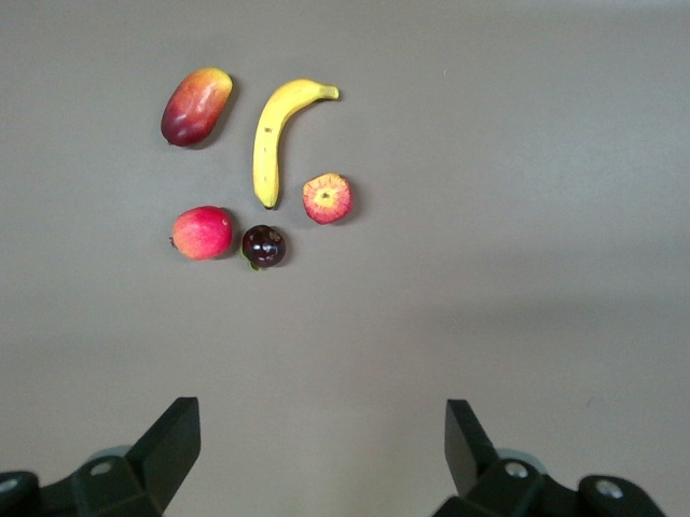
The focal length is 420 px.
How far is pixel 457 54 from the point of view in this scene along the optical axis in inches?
22.76

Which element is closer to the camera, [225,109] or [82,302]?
[225,109]

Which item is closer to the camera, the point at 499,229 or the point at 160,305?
the point at 499,229

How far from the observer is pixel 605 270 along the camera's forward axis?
59.7cm

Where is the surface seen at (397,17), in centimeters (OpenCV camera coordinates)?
(6.8, -34.2, 57.7)

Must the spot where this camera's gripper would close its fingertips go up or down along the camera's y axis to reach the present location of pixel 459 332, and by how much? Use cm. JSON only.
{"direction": "down", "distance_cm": 4.0}

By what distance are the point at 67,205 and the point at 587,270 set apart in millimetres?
777

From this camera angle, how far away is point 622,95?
1.875ft

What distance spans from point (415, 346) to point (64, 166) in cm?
59.2

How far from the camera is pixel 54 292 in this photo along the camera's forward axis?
644 mm

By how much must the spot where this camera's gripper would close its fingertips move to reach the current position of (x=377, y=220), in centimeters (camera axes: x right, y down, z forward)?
(5.3, -12.5, 44.3)

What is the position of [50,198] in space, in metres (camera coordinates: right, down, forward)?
(-0.452, -0.098, 0.628)

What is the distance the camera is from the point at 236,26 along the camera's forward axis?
59.0cm

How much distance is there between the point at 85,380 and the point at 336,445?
41.1 cm

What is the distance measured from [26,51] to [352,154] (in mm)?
499

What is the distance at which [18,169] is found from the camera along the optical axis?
2.049 ft

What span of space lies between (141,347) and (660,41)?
86.5cm

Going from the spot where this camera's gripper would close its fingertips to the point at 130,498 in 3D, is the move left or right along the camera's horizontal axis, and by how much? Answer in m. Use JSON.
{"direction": "left", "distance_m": 0.035}

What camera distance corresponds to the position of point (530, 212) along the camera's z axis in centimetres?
59.5

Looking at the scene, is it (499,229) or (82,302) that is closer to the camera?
(499,229)

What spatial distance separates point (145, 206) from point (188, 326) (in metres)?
0.193

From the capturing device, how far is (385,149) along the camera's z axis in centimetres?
59.6

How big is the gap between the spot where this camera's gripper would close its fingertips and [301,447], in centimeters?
54.3

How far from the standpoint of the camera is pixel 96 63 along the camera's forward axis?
60.3 cm

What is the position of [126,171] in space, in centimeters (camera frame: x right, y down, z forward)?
(-33.0, -13.6, 61.9)
